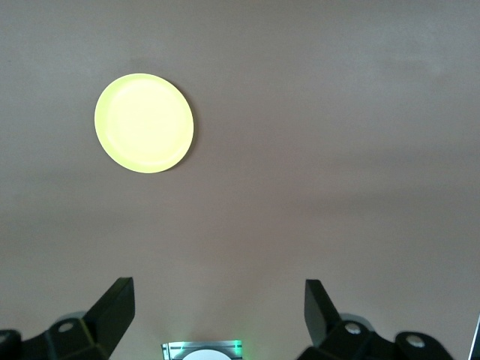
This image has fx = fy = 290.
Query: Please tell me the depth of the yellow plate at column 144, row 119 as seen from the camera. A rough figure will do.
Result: 56 cm
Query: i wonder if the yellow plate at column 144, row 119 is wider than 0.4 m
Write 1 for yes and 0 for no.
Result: 0
